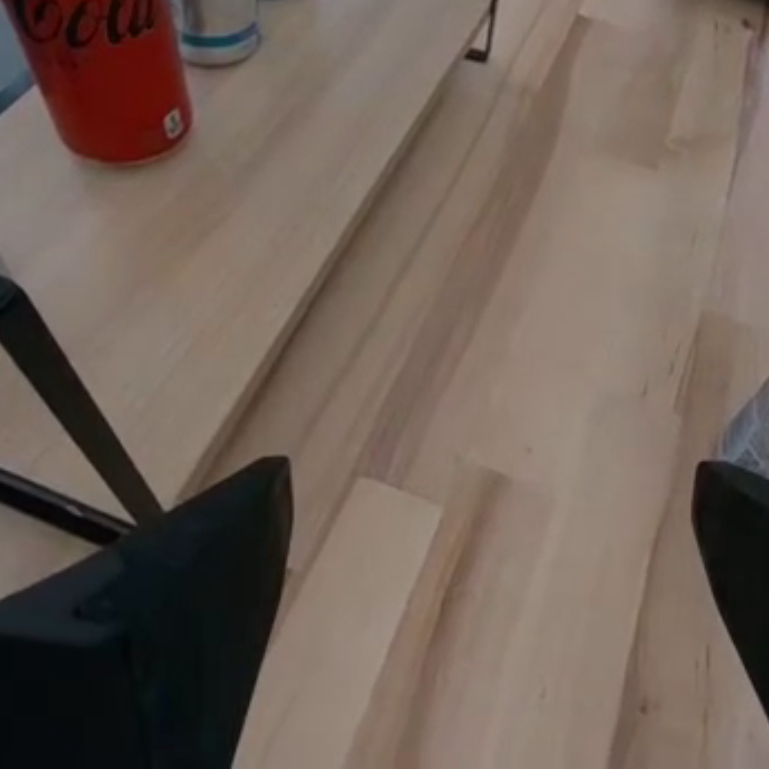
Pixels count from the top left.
Q1. Does the red can located at 88,12 lie left or right of the jaws?
A1. left

Q2. How far away does the red can located at 88,12 sit from the point where this was shot? In centimetres, please. Leave out the unit.
A2. 29.0

Q3. How far is the red can located at 88,12 from the tool's pointing line, up or down, in the wrist camera image? In centimetres, please.
A3. 9.5 up

